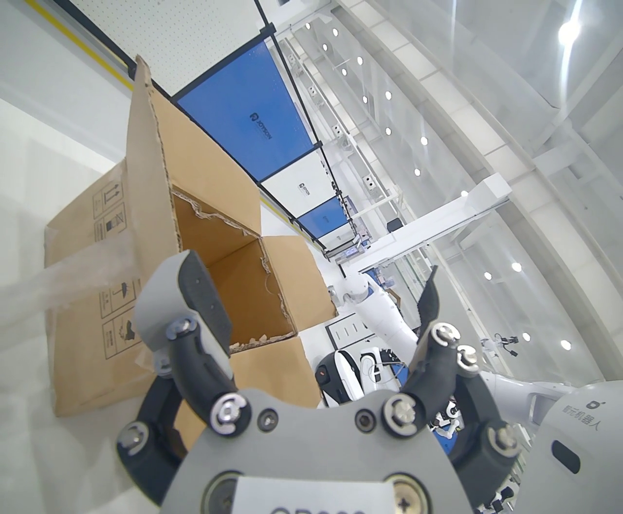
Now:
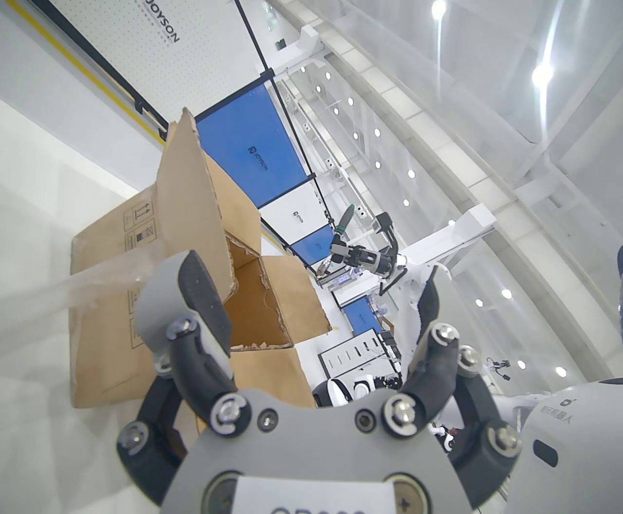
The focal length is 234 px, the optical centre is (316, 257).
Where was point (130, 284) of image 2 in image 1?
[101, 283]
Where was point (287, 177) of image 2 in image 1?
[292, 147]
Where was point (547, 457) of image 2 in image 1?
[568, 461]
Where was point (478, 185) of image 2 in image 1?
[495, 153]
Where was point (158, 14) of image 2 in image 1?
out of view
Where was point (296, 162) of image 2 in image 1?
[301, 129]
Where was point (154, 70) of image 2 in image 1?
[144, 32]
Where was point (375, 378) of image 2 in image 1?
[382, 351]
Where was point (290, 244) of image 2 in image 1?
[296, 217]
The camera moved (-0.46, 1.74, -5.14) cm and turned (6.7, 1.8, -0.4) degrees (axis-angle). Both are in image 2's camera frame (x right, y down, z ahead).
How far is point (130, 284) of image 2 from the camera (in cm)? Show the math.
In image 1: (101, 283)
Lens distortion: too large to triangulate
Estimated depth ≈ 26.0 cm
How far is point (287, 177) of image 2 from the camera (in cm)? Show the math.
In image 1: (292, 147)
Lens distortion: small
Without the rotation = (292, 147) rotated by (-6.7, -1.8, 0.4) degrees = (286, 178)
Shift in x = 286 - 287 = -1 px, too small to triangulate
Estimated depth ≈ 313.2 cm
